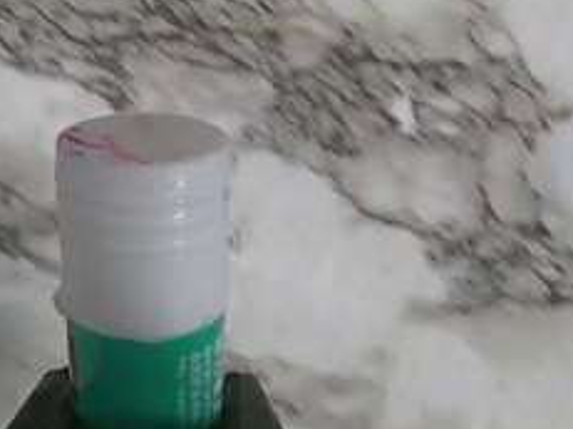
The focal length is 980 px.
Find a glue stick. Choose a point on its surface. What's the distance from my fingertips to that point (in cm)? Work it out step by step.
Where the fingertips would meet: pixel (157, 396), depth ~ 14.9 cm
Glue stick: pixel (140, 179), depth ~ 10.5 cm
Ahead = object depth - fingertip depth = 10.5 - 14.9 = -4.4 cm
Right of the fingertips ~ 0.0 cm
Down from the fingertips ~ -2.9 cm
Straight-line distance = sqrt(ahead**2 + right**2 + down**2) = sqrt((-4.4)**2 + 0.0**2 + (-2.9)**2) = 5.3 cm
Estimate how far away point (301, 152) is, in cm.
20.4
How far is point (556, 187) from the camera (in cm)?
24.1
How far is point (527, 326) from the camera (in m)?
0.24
